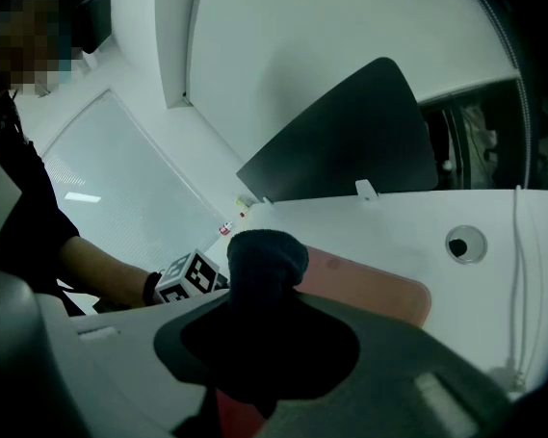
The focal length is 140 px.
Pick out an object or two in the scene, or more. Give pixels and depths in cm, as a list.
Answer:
- dark partition panel (360,138): 22.5 cm

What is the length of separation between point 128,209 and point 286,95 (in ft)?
3.542

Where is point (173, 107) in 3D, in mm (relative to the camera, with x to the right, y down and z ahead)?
(-684, -790, 730)

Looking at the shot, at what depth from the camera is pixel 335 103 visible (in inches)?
8.05

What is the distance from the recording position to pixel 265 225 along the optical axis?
2.015 feet

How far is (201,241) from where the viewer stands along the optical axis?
3.103ft

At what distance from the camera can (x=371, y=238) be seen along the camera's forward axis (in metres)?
0.241

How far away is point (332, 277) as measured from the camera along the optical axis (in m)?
0.238

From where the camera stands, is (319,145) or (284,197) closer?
(319,145)

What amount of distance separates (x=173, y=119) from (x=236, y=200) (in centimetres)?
73.5

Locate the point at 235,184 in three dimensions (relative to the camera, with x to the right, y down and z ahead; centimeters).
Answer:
(-27.1, -24.7, 99.2)

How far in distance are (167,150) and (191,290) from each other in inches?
39.73

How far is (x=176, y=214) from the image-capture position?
2.784 ft

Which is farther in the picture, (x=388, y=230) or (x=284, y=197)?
(x=284, y=197)

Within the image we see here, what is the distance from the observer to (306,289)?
254mm

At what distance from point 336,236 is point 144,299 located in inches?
15.33

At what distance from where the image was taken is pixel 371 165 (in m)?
0.251

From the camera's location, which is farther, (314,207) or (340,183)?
(314,207)
